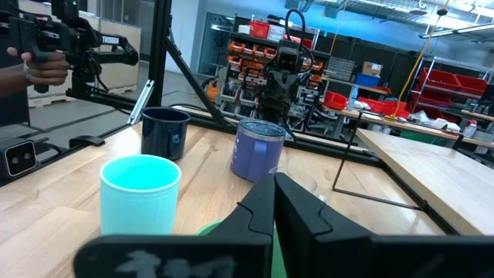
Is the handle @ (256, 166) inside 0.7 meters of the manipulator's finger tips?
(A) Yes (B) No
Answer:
(A) Yes
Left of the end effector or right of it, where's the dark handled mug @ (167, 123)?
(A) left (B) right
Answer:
(A) left
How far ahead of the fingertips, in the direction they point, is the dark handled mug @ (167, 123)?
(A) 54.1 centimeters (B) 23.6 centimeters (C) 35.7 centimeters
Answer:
(C) 35.7 centimeters
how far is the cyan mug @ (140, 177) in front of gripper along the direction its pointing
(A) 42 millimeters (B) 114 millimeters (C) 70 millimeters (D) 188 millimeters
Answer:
(D) 188 millimeters
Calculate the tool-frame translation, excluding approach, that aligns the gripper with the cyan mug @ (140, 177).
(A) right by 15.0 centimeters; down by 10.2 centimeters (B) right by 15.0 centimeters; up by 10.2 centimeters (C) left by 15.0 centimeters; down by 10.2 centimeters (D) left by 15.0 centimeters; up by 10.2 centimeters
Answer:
(C) left by 15.0 centimeters; down by 10.2 centimeters
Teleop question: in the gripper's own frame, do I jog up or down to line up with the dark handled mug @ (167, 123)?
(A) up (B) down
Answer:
(B) down
